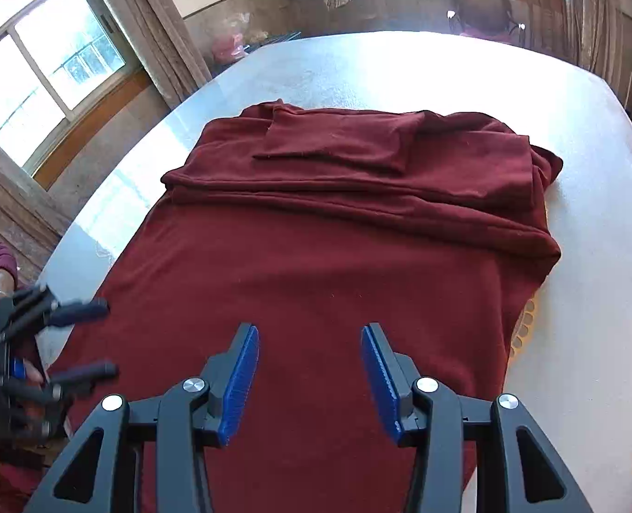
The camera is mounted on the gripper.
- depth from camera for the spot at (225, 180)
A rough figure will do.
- 0.31 m
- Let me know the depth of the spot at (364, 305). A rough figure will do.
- 0.20 m
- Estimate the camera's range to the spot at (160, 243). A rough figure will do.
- 0.31 m
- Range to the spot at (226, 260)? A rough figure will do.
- 0.26 m
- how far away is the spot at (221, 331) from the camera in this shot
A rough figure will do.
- 0.22 m
